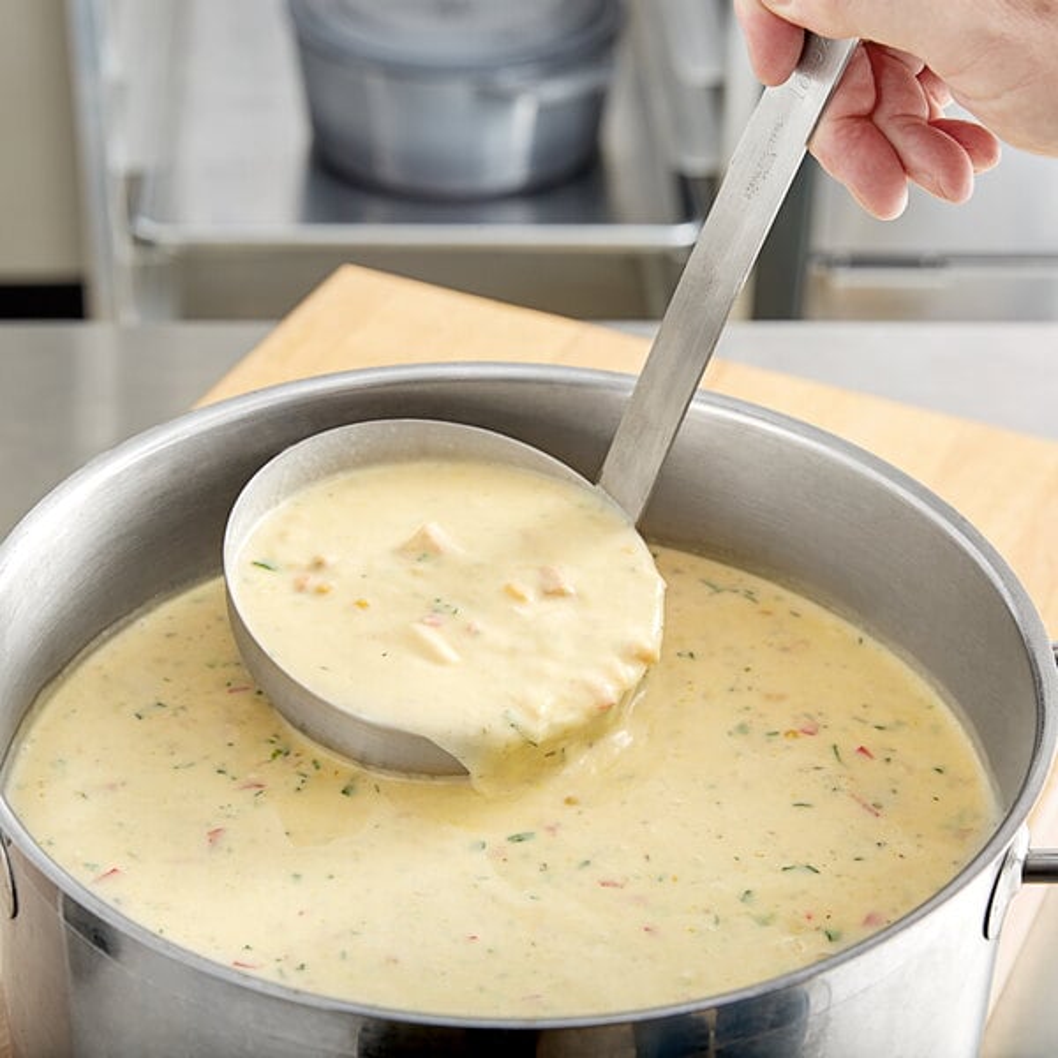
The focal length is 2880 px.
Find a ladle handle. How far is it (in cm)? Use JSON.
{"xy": [718, 270], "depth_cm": 83.8}
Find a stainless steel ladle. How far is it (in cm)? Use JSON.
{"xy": [632, 436], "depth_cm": 87.1}
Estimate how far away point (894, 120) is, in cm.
96.8
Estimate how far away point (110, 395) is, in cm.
108.9
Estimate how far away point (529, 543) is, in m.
0.876
